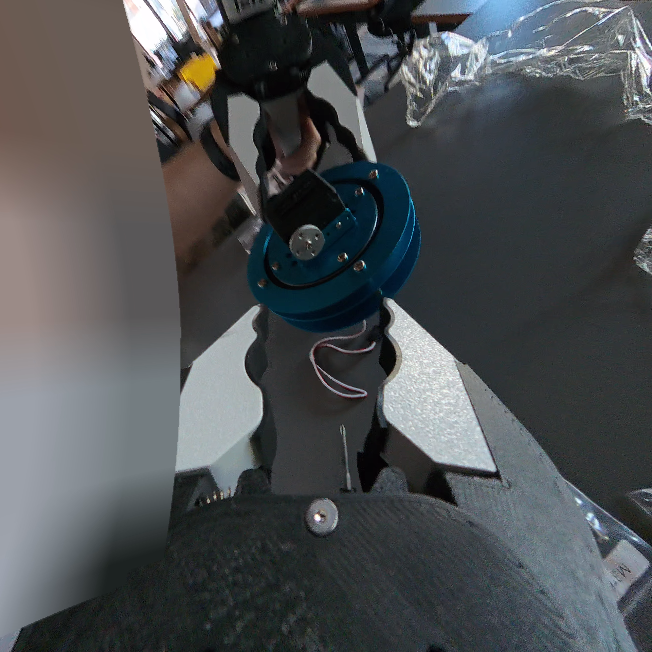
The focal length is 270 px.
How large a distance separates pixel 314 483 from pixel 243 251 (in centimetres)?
28.6

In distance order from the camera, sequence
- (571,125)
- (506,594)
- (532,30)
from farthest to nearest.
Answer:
(532,30) → (571,125) → (506,594)

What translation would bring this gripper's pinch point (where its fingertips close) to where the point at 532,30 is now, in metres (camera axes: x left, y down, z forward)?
(-0.194, -0.261, 0.101)

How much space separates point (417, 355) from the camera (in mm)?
95

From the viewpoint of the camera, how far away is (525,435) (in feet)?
0.22

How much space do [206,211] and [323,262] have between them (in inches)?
11.85

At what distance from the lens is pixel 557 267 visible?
0.17 meters

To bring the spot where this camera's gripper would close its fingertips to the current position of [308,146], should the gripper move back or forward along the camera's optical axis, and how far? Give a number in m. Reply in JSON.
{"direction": "forward", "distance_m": 0.111}

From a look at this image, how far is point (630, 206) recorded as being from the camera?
16.6 cm

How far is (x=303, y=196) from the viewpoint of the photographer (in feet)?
0.52

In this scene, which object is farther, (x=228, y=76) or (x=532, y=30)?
(x=532, y=30)

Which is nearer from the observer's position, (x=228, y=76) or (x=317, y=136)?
(x=228, y=76)

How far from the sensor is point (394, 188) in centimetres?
16.1

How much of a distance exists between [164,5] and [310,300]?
7.32 m

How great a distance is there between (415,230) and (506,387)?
0.11 metres

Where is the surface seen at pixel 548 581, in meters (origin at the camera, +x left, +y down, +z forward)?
(-0.037, 0.042, 0.045)

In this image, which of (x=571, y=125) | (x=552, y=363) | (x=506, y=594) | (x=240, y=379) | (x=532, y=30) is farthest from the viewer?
(x=532, y=30)

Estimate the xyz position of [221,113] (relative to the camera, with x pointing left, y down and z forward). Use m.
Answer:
(0.079, -0.162, 0.208)

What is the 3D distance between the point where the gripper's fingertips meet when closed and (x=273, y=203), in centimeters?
6.7

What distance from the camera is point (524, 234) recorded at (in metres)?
0.19

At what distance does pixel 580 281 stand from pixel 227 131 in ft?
0.84

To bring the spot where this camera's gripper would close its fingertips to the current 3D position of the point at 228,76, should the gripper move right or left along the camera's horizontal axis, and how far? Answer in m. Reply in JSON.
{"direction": "left", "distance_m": 0.073}

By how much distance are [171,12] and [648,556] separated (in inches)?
290.87

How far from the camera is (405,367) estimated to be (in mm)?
90

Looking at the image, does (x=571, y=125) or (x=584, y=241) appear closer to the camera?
(x=584, y=241)

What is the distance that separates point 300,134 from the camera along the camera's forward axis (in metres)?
0.26

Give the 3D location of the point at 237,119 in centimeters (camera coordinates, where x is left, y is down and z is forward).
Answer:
(6.6, -15.5, 20.6)
